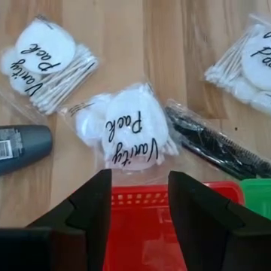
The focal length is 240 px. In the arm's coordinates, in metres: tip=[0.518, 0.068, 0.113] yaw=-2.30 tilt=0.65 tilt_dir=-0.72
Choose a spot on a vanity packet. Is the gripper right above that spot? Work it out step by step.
Vanity packet: at (125, 125)
Going straight down, the gripper lands at: (132, 189)
Gap right in the image: about -0.003 m
Gap up in the image: about 0.055 m
Image right, in the arm's axes = (cos(yaw), sin(yaw)) = (cos(-2.30), sin(-2.30)) = (-0.666, -0.746)
Image up, in the arm's axes = (-sin(yaw), cos(yaw)) = (0.746, -0.666)
Move = gap right * image right + gap up * image up = -0.003 * (-0.666, -0.746) + 0.055 * (0.746, -0.666) = (0.043, -0.034) m
Goal = tip + move = (0.518, 0.068) + (0.043, -0.034) = (0.561, 0.034) m
Length of the move = sqrt(0.043^2 + (-0.034)^2) = 0.055 m
Lined up (within 0.02 m)? 0.055 >= 0.02, so no
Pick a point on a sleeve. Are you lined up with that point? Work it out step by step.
Sleeve: at (221, 141)
Going straight down, the gripper lands at: (132, 189)
Gap right in the image: about 0.091 m
Gap up in the image: about 0.051 m
Image right, in the arm's axes = (cos(yaw), sin(yaw)) = (cos(-2.30), sin(-2.30)) = (-0.666, -0.746)
Image up, in the arm's axes = (-sin(yaw), cos(yaw)) = (0.746, -0.666)
Move = gap right * image right + gap up * image up = 0.091 * (-0.666, -0.746) + 0.051 * (0.746, -0.666) = (-0.023, -0.102) m
Goal = tip + move = (0.518, 0.068) + (-0.023, -0.102) = (0.495, -0.034) m
Length of the move = sqrt((-0.023)^2 + (-0.102)^2) = 0.105 m
Lined up (within 0.02 m)? 0.105 >= 0.02, so no
